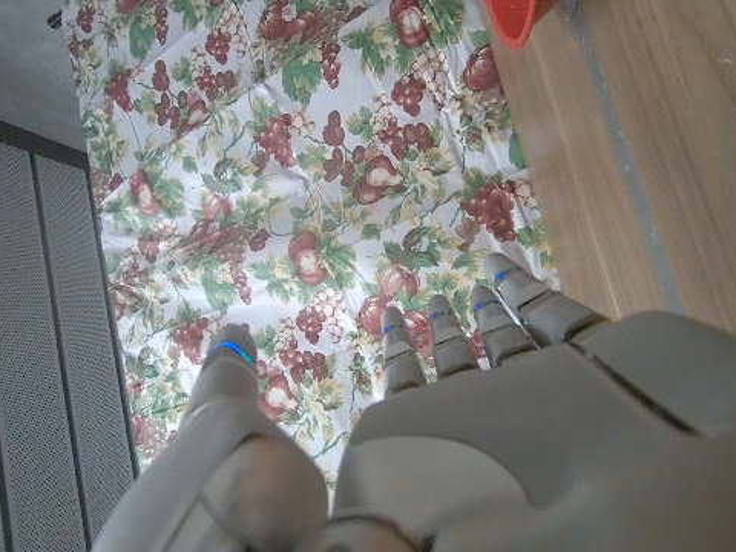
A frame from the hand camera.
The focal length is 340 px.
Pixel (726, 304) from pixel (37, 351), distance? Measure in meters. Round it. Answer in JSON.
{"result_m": 1.64}
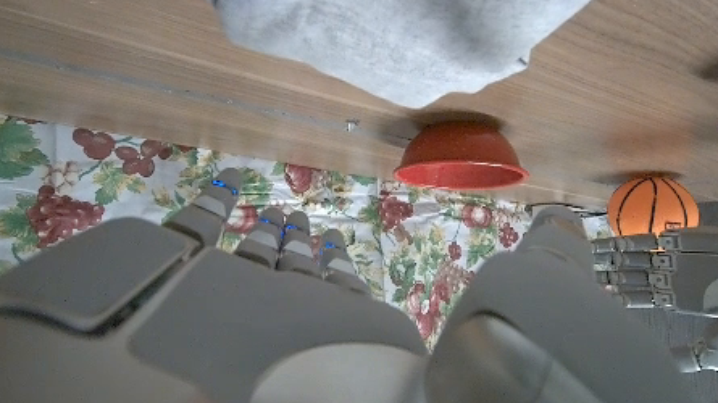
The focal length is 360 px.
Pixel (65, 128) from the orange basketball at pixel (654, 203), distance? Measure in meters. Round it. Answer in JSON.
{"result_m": 0.91}
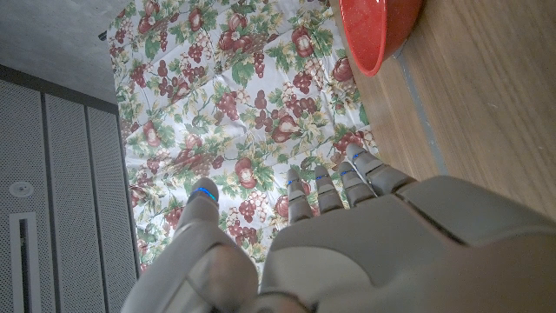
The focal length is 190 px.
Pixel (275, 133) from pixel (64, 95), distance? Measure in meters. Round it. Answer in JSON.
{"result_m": 1.46}
